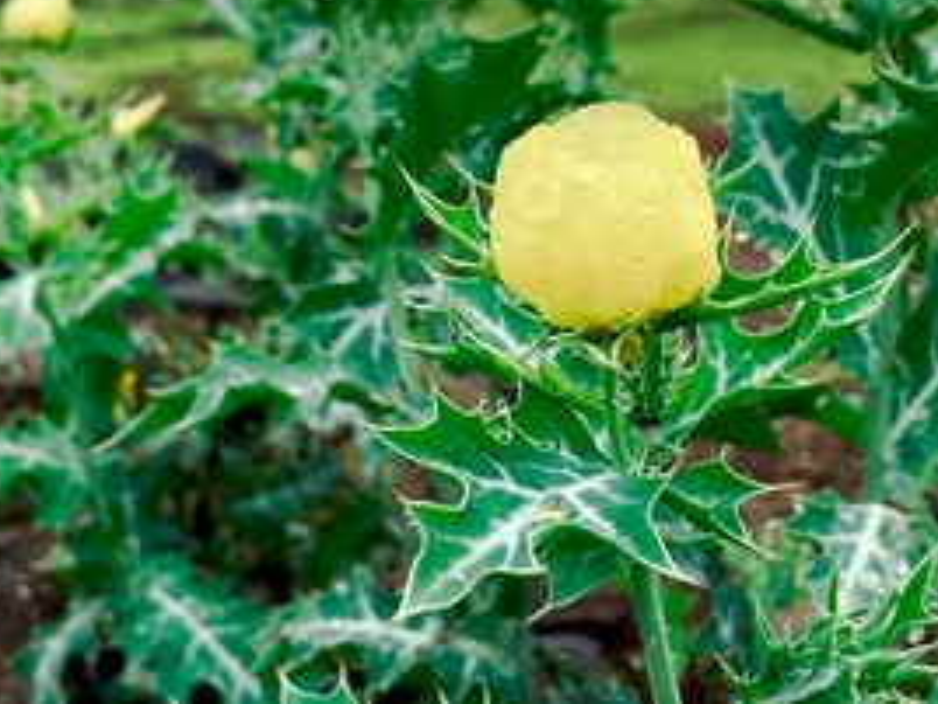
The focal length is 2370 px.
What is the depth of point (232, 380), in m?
0.66
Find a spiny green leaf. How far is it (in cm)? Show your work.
Location: (519, 495)
Edge pixels: (411, 506), (663, 485)
Size in pixels = sqrt((663 - 411)^2 + (506 - 485)^2) = 253 px
True size: about 5.0 cm
Depth = focal length * true size / size in pixels = 2370 * 5.0 / 253 = 46.8 cm
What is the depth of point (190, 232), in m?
0.76
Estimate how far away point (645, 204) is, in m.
0.45
